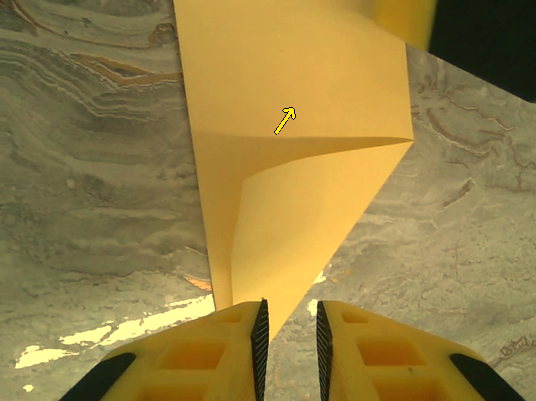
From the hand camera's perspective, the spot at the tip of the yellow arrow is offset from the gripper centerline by 4.1 centimetres up.
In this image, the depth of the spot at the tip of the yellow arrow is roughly 13.9 centimetres.
